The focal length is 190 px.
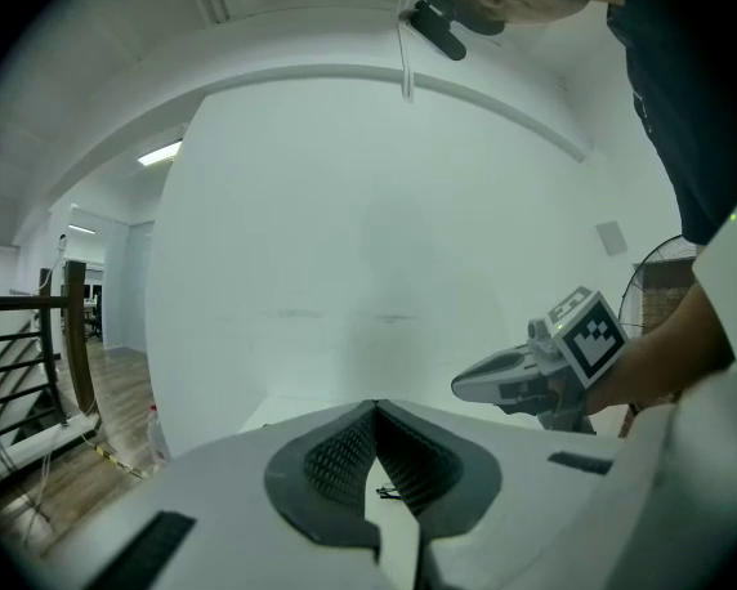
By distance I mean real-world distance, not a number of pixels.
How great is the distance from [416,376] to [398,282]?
321 millimetres

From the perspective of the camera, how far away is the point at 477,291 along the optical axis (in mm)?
637

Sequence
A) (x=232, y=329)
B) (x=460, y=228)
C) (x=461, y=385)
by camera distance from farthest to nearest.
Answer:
(x=460, y=228)
(x=232, y=329)
(x=461, y=385)

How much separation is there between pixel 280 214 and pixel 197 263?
35.6cm

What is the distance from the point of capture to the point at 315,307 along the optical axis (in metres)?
0.598

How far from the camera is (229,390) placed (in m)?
0.563

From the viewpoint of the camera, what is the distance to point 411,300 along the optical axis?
61.8 cm

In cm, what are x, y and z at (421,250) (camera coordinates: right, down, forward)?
(17.7, -14.9, 62.9)

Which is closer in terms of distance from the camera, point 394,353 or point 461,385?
point 461,385

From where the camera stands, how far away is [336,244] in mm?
610

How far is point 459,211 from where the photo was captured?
0.646 m

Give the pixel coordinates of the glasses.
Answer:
(388, 494)

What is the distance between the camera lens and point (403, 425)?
0.079 m

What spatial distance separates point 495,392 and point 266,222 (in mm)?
731

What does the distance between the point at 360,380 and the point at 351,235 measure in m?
0.473

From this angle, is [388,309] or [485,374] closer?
[485,374]

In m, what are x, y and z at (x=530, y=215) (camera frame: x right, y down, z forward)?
(0.704, -0.358, 0.676)

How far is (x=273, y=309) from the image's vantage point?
588 millimetres
